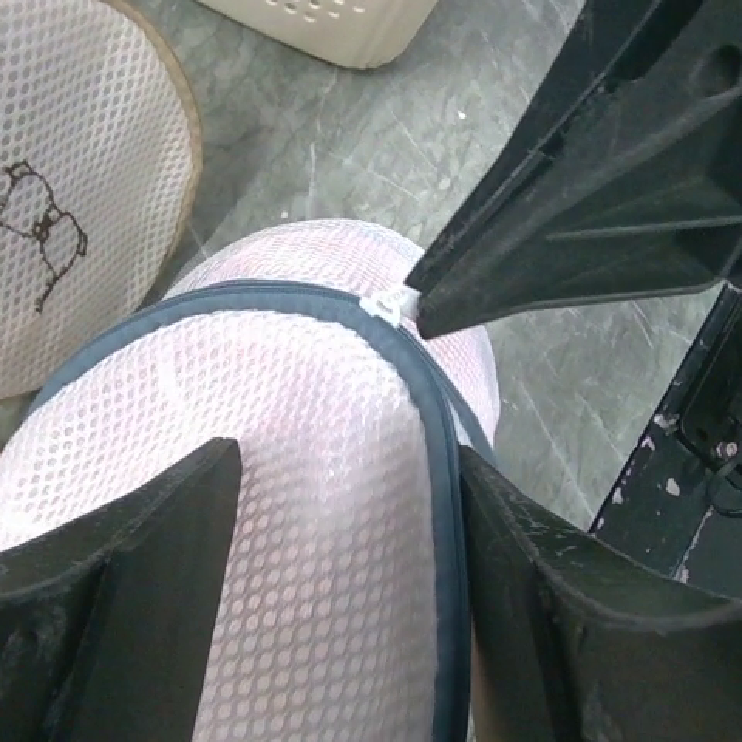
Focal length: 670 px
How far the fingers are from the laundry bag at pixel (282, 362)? My estimate: 2.5 centimeters.
